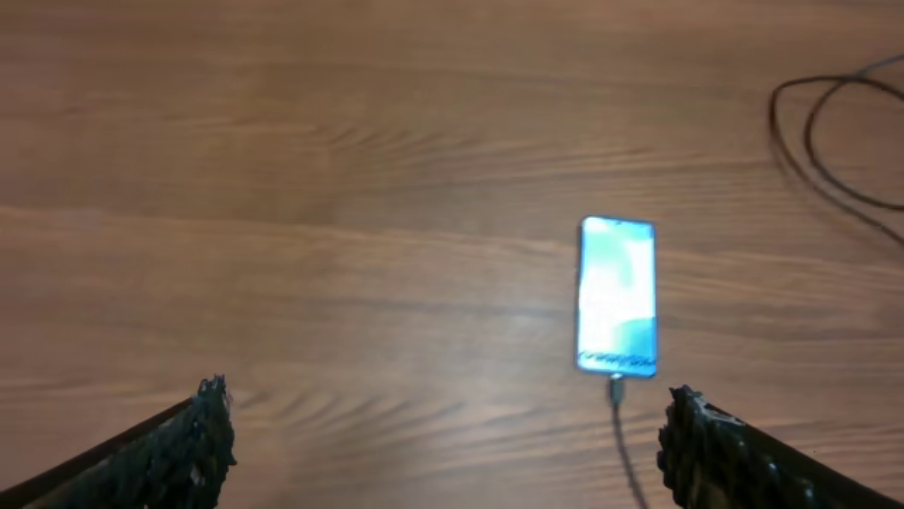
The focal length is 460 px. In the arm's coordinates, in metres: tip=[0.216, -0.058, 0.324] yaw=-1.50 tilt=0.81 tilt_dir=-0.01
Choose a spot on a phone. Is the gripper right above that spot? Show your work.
Phone: at (617, 299)
Where the gripper would land: (420, 422)
Error right in the picture ≈ 0.191 m
Error up in the picture ≈ 0.115 m
Picture right, in the arm's axes = (cos(yaw), sin(yaw)) = (cos(-1.50), sin(-1.50)) = (0.071, -0.997)
Picture up, in the arm's axes = (-sin(yaw), cos(yaw)) = (0.997, 0.071)
Move = error right * picture right + error up * picture up = 0.191 * (0.071, -0.997) + 0.115 * (0.997, 0.071) = (0.128, -0.182) m
Target = tip + move = (0.216, -0.058) + (0.128, -0.182) = (0.344, -0.240) m
Length of the move = sqrt(0.128^2 + (-0.182)^2) = 0.223 m
Lined up (within 0.02 m)? 0.223 >= 0.02, so no
